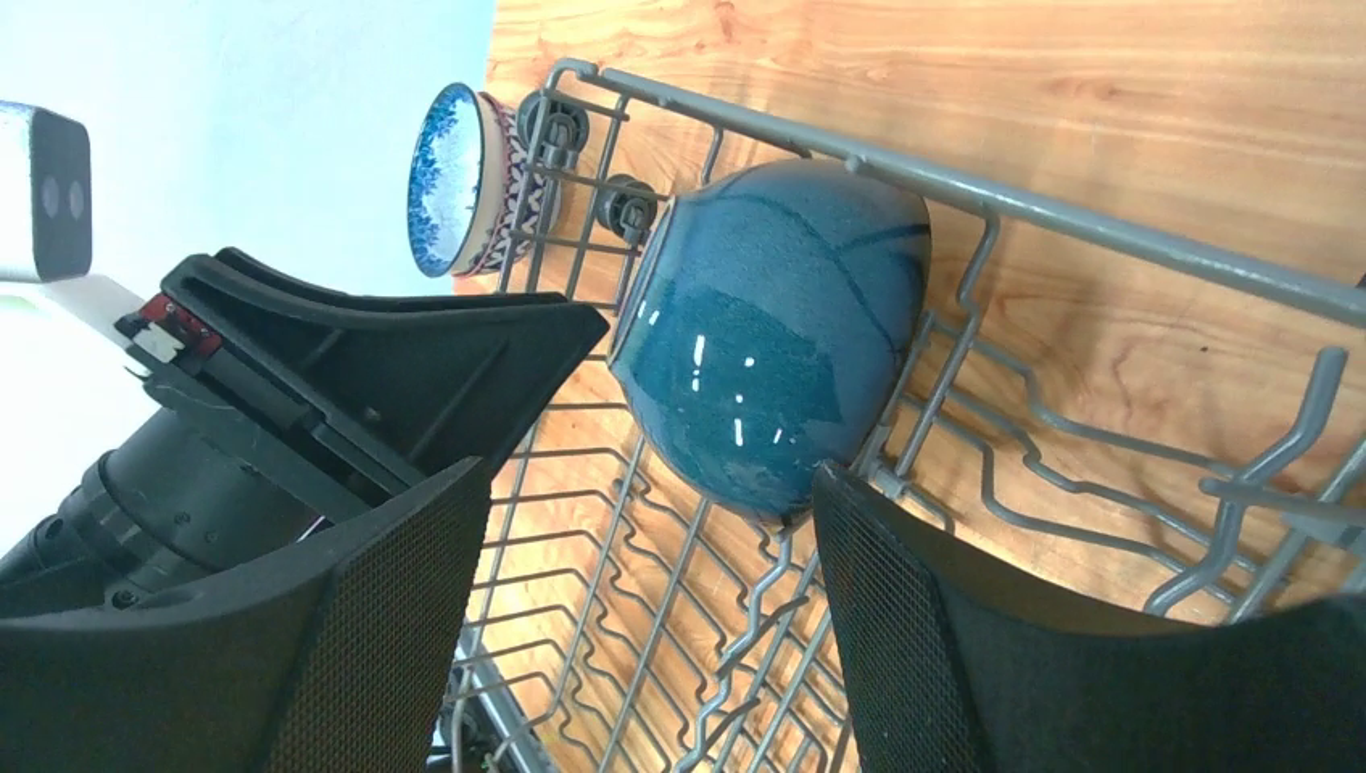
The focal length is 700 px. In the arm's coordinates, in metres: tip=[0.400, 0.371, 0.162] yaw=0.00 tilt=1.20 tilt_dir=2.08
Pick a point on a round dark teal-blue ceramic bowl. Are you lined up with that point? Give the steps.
Round dark teal-blue ceramic bowl: pixel (761, 342)
Where the gripper would land, going straight down: (974, 461)
Offset right in the picture ≈ -0.008 m
Offset up in the picture ≈ 0.032 m
Picture right, in the arm's axes = (cos(yaw), sin(yaw)) = (cos(0.00), sin(0.00)) = (1.000, 0.000)
Picture up, in the arm's axes = (-sin(yaw), cos(yaw)) = (0.000, 1.000)
Move = offset right × picture right + offset up × picture up = -0.008 × (1.000, 0.000) + 0.032 × (0.000, 1.000) = (-0.008, 0.032) m
Target = tip + move = (0.400, 0.371) + (-0.008, 0.032) = (0.392, 0.403) m
Length of the move = √((-0.008)² + 0.032²) = 0.033 m
Lined up (within 0.02 m)? 0.033 ≥ 0.02, so no
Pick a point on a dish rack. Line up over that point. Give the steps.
Dish rack: pixel (670, 669)
Where the gripper would land, going straight down: (974, 461)
Offset right in the picture ≈ -0.173 m
Offset up in the picture ≈ -0.114 m
Picture right, in the arm's axes = (cos(yaw), sin(yaw)) = (cos(0.00), sin(0.00)) = (1.000, 0.000)
Picture up, in the arm's axes = (-sin(yaw), cos(yaw)) = (0.000, 1.000)
Move = offset right × picture right + offset up × picture up = -0.173 × (1.000, 0.000) + (-0.114) × (0.000, 1.000) = (-0.173, -0.114) m
Target = tip + move = (0.400, 0.371) + (-0.173, -0.114) = (0.227, 0.257) m
Length of the move = √((-0.173)² + (-0.114)²) = 0.207 m
Lined up to begin with (within 0.02 m)? 0.207 ≥ 0.02, so no
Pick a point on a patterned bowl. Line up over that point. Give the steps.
Patterned bowl: pixel (443, 208)
Where the gripper would land, going straight down: (974, 461)
Offset right in the picture ≈ -0.344 m
Offset up in the picture ≈ 0.165 m
Picture right, in the arm's axes = (cos(yaw), sin(yaw)) = (cos(0.00), sin(0.00)) = (1.000, 0.000)
Picture up, in the arm's axes = (-sin(yaw), cos(yaw)) = (0.000, 1.000)
Move = offset right × picture right + offset up × picture up = -0.344 × (1.000, 0.000) + 0.165 × (0.000, 1.000) = (-0.344, 0.165) m
Target = tip + move = (0.400, 0.371) + (-0.344, 0.165) = (0.056, 0.536) m
Length of the move = √((-0.344)² + 0.165²) = 0.382 m
Lined up to begin with (within 0.02 m)? 0.382 ≥ 0.02, so no
